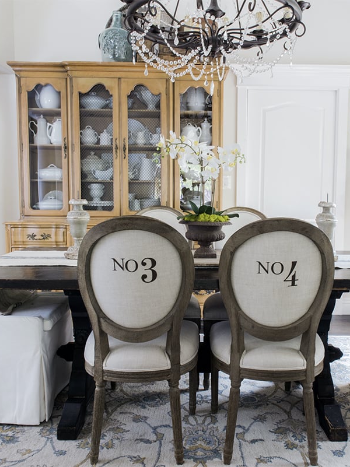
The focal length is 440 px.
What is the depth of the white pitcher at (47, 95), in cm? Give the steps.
Opposite edges: (34, 97), (60, 97)
Real size ≈ 20.9 cm
Size in the image = 60 - 34 = 26 px
Distance from the camera = focal length × real size / size in the image = 440 × 20.9 / 26 = 353.7 cm
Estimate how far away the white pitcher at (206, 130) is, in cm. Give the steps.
Opposite edges: (206, 118), (206, 143)
Real size ≈ 20.7 cm
Size in the image = 143 - 118 = 25 px
Distance from the camera = focal length × real size / size in the image = 440 × 20.7 / 25 = 364.3 cm
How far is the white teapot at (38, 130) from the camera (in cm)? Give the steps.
Opposite edges: (39, 116), (46, 144)
Real size ≈ 24.1 cm
Size in the image = √((46 - 39)² + (144 - 116)²) = 29 px
Distance from the camera = focal length × real size / size in the image = 440 × 24.1 / 29 = 365.7 cm
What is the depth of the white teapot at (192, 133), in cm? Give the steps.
Opposite edges: (181, 130), (200, 136)
Real size ≈ 16.5 cm
Size in the image = √((200 - 181)² + (136 - 130)²) = 20 px
Distance from the camera = focal length × real size / size in the image = 440 × 16.5 / 20 = 363.0 cm
